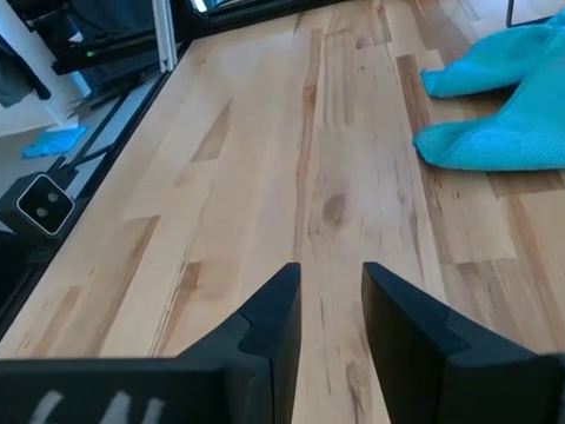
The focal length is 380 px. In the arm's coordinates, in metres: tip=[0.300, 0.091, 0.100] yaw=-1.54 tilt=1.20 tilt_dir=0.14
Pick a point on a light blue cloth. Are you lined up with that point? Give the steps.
Light blue cloth: at (552, 94)
Where the gripper would land if lowered vertically: (385, 418)
Gap right in the picture ≈ 0.152 m
Gap up in the picture ≈ 0.187 m
Picture right, in the arm's axes = (cos(yaw), sin(yaw)) = (cos(-1.54), sin(-1.54)) = (0.031, -1.000)
Picture up, in the arm's axes = (-sin(yaw), cos(yaw)) = (1.000, 0.031)
Move = gap right * picture right + gap up * picture up = 0.152 * (0.031, -1.000) + 0.187 * (1.000, 0.031) = (0.192, -0.146) m
Target = tip + move = (0.300, 0.091) + (0.192, -0.146) = (0.492, -0.055) m
Distance to move = sqrt(0.192^2 + (-0.146)^2) = 0.241 m
Lined up (within 0.02 m)? 0.241 >= 0.02, so no
